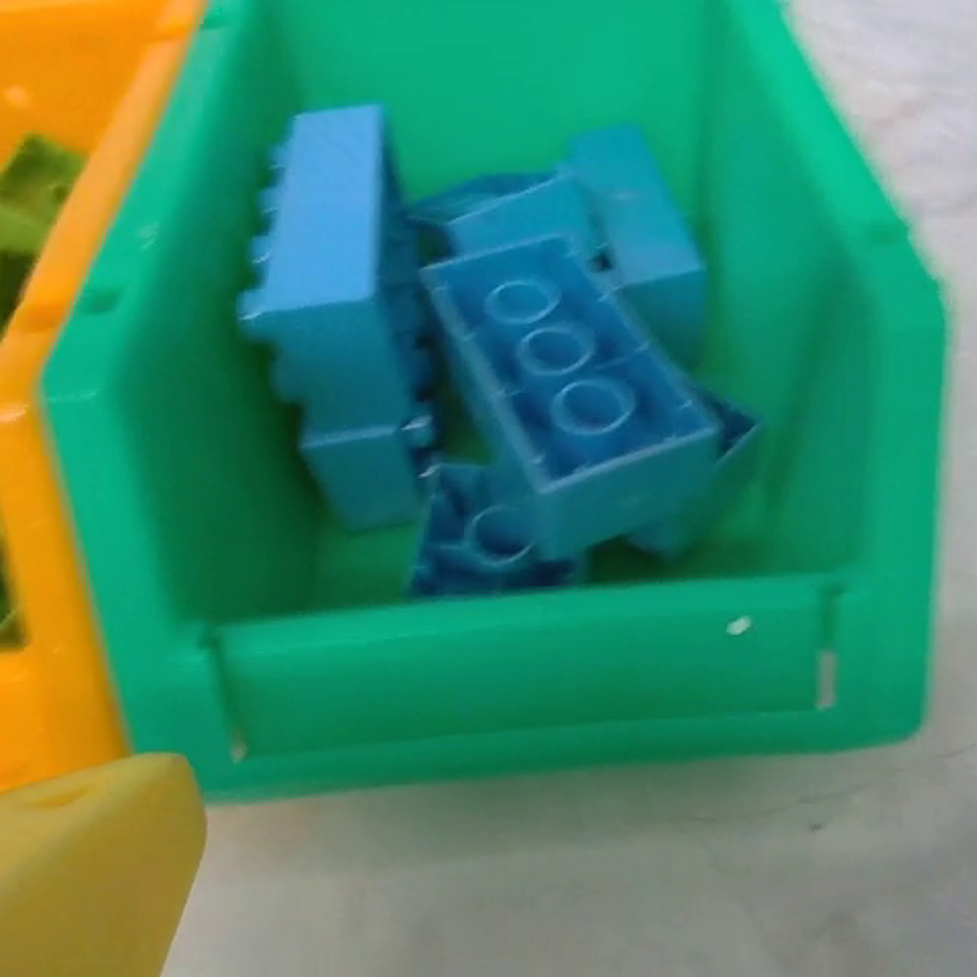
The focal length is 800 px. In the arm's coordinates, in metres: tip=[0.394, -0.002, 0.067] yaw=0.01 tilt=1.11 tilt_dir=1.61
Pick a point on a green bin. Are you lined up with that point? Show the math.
Green bin: pixel (536, 682)
Going straight down, the gripper lands at: (615, 892)
Gap right in the picture ~ -0.010 m
Gap up in the picture ~ 0.021 m
Picture right, in the arm's axes = (cos(yaw), sin(yaw)) = (cos(0.01), sin(0.01)) = (1.000, 0.010)
Picture up, in the arm's axes = (-sin(yaw), cos(yaw)) = (-0.010, 1.000)
Move = gap right * picture right + gap up * picture up = -0.010 * (1.000, 0.010) + 0.021 * (-0.010, 1.000) = (-0.010, 0.021) m
New position = tip + move = (0.394, -0.002) + (-0.010, 0.021) = (0.384, 0.019) m
Distance to move = sqrt((-0.010)**2 + 0.021**2) = 0.023 m
Lined up (within 0.02 m)? 0.023 >= 0.02, so no
